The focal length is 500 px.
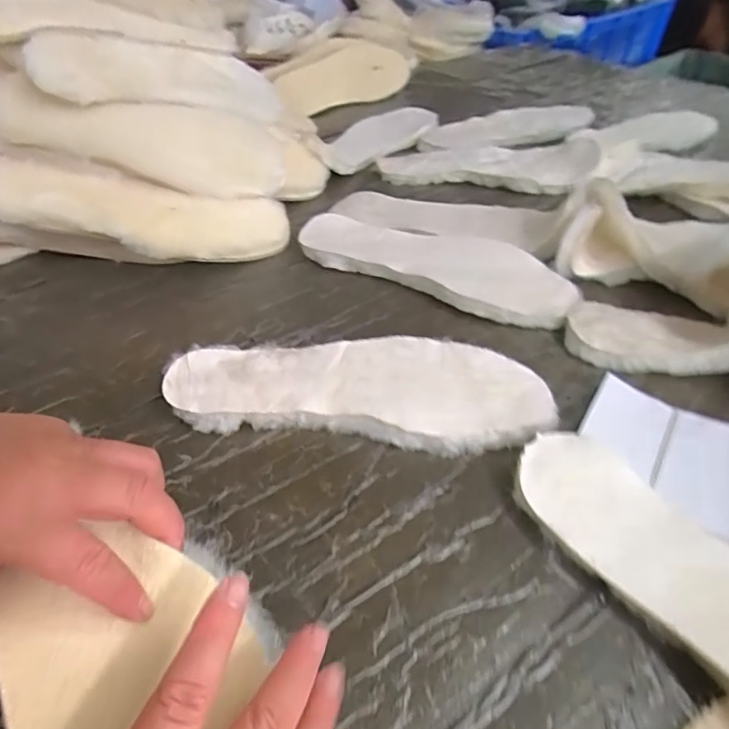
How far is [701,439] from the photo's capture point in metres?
0.337

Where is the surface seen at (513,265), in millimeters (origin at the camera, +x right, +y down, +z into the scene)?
(138, -92, 463)

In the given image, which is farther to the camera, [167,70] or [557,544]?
[167,70]

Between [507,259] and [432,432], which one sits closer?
[432,432]

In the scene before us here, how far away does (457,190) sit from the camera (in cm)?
63.0

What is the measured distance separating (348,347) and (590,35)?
1.256 meters

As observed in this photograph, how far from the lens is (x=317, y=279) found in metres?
0.491

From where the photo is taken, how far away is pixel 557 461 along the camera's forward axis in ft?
1.009

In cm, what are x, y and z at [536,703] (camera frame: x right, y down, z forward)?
(8.0, 15.9, 23.4)

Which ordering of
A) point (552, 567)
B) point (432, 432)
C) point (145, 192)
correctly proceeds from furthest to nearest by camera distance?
point (145, 192) > point (432, 432) > point (552, 567)

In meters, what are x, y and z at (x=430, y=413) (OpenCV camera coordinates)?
(0.045, 0.034, 0.342)

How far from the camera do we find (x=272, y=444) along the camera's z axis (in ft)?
1.148

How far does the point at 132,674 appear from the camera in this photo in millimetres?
223

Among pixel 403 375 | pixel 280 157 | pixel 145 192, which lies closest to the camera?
pixel 403 375

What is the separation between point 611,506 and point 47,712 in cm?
29.5

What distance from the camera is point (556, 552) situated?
28.4 cm

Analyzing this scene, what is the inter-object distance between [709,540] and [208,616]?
26.7 cm

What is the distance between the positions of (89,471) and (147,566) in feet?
0.177

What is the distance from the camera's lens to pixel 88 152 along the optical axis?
47.7 cm

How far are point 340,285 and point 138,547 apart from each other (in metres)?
0.310

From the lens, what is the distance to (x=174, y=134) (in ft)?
1.637

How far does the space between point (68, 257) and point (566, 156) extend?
1.933 feet

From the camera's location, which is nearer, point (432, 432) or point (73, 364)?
point (432, 432)
